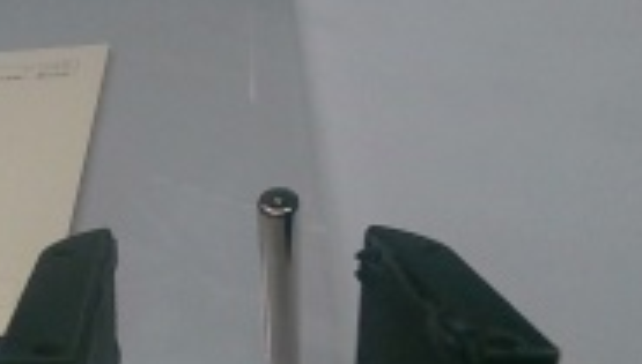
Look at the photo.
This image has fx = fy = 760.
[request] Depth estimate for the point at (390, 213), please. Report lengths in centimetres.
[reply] 21.0 cm
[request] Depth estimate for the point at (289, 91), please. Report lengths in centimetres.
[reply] 25.2 cm
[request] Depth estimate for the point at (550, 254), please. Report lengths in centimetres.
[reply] 20.1 cm
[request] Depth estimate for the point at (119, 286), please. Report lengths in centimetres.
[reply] 18.6 cm
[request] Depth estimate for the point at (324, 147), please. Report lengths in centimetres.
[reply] 23.1 cm
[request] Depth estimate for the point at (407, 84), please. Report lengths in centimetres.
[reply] 25.6 cm
